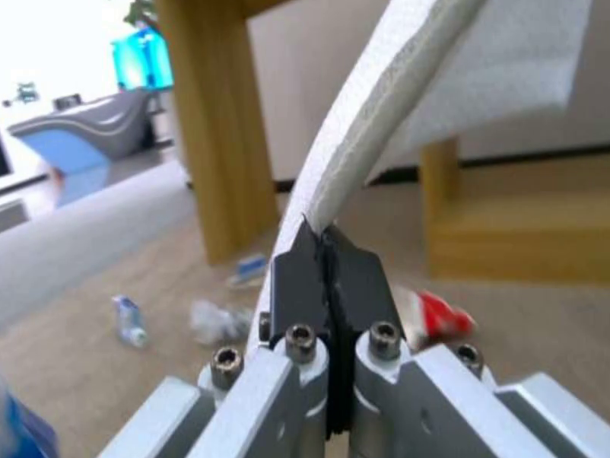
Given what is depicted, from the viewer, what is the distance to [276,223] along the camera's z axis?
4.699 ft

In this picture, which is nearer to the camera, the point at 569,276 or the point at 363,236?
the point at 569,276

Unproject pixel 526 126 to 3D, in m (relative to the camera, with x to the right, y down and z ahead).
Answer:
(0.702, -0.243, 1.217)

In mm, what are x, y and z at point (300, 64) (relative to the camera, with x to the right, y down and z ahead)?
(-21, -510, 1547)

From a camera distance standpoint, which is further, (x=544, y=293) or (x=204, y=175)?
(x=204, y=175)

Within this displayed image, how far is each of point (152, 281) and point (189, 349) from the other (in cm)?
47.3

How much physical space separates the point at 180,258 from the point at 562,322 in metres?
1.113

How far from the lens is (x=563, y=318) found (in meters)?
0.611

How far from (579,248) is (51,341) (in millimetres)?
1256

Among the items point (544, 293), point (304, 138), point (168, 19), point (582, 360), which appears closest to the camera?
point (582, 360)

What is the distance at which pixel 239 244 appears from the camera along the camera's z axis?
1.292 m

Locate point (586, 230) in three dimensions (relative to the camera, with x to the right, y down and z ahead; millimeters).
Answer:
(489, 2, 668)

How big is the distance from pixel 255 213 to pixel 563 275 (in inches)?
37.68

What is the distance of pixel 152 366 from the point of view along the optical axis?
0.774m

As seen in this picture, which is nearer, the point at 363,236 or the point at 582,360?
the point at 582,360

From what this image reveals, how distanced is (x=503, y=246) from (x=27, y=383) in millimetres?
1088

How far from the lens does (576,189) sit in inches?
31.03

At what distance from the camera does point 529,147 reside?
1239mm

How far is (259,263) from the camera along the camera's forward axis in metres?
1.046

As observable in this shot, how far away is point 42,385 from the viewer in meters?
0.811

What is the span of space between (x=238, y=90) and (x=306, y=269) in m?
1.273

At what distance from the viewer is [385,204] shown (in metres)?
1.261

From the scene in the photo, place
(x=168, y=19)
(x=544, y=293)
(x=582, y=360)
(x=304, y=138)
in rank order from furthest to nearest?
(x=304, y=138)
(x=168, y=19)
(x=544, y=293)
(x=582, y=360)
